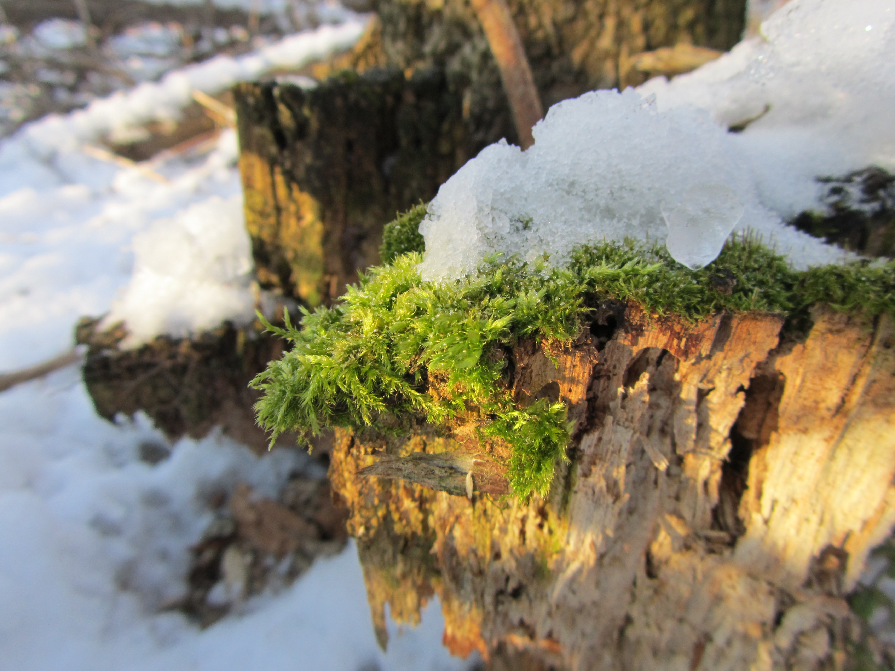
<question>Distance between the rotting tree stump at column 340, row 171 and the moss clump at column 403, row 234 please
(in millimeters)</question>
<answer>around 100 mm</answer>
<question>Depth of the moss clump at column 403, row 234 from the viewer? (in millimeters)</question>
<answer>around 150 mm</answer>
<question>Length of the straight line joining the dry stick at column 123, row 162 and the melting snow clump at column 594, row 186? (in millimeters)</question>
<answer>around 553 mm</answer>
<question>I'd like to know the distance between point column 84, row 553 and point column 279, row 496. (in millimeters)</question>
<answer>around 102 mm</answer>
<question>The rotting tree stump at column 340, row 171 — depth? (in millimeters)</question>
<answer>around 233 mm</answer>
<question>If I drew a straight line from point column 622, row 321 to point column 325, row 350, how long would it be? (in millimeters)</question>
<answer>around 72 mm</answer>
<question>Report the depth value at the melting snow clump at column 594, row 186. (in millimeters)</question>
<answer>around 138 mm</answer>
<question>Would you say point column 279, row 496 is behind the dry stick at column 123, row 162, depth-wise, from the camera's view?</question>
<answer>no</answer>
